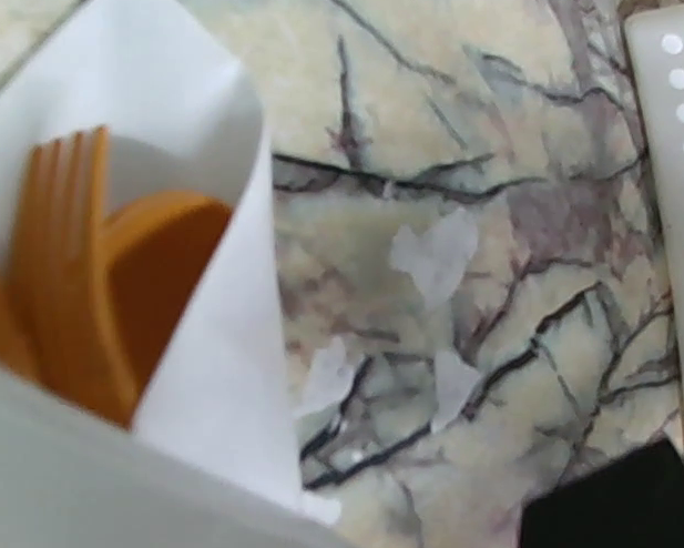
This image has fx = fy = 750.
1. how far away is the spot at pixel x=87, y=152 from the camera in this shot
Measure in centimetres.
11.2 centimetres from the camera.
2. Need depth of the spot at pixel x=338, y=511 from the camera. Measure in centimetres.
About 16.4 centimetres.
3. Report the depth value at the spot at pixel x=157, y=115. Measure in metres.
Roughly 0.134 metres.
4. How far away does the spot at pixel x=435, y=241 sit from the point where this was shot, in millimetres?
192 millimetres.
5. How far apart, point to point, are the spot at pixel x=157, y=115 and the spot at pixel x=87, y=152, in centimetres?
Best guess: 2.5 centimetres.
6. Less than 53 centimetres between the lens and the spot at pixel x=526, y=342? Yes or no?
yes
